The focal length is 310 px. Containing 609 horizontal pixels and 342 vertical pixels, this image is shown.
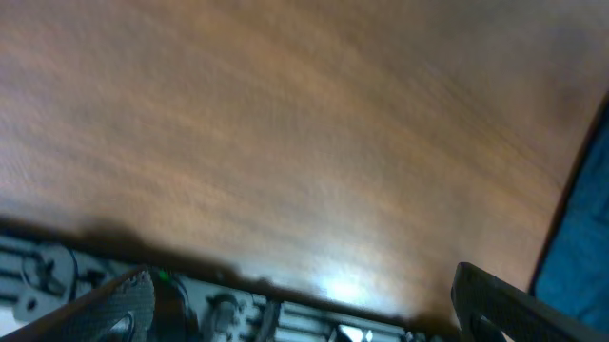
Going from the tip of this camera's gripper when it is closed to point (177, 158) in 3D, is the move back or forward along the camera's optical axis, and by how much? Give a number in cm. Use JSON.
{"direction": "forward", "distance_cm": 22.0}

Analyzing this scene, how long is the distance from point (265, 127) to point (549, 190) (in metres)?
0.57

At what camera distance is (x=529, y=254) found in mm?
584

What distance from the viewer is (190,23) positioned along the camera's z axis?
30.5 centimetres

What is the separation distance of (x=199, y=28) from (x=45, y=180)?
201mm

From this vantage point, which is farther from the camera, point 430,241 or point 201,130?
point 430,241

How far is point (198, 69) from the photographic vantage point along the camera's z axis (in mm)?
313

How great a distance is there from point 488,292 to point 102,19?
34.6 cm

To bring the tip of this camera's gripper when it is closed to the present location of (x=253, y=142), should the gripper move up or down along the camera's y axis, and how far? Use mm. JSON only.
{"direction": "up", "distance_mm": 66}

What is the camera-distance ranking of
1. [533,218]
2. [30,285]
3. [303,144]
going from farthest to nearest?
[533,218], [303,144], [30,285]

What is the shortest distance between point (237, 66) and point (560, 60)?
0.58 metres

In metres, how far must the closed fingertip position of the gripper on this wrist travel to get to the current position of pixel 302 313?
0.33

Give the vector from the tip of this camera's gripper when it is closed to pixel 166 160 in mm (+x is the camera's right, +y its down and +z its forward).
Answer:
(-139, -46, 216)

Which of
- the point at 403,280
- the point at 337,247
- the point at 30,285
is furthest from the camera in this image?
the point at 403,280

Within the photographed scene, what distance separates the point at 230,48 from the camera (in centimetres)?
32.3

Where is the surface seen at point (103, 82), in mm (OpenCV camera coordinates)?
(-186, -83, 281)

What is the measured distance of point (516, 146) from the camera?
52.7cm

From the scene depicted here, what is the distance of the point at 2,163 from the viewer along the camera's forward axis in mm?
260

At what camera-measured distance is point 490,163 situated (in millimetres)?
506

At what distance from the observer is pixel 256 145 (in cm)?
34.7

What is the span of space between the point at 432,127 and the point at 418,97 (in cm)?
5.1

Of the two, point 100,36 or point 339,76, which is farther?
point 339,76

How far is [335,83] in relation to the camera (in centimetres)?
37.8

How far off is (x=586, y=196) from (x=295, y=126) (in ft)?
2.07

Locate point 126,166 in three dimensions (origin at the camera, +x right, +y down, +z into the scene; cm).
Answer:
(-17.4, -0.5, 29.7)

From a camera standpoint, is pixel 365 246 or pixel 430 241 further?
pixel 430 241

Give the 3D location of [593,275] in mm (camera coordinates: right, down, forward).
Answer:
(610, 219, 649)
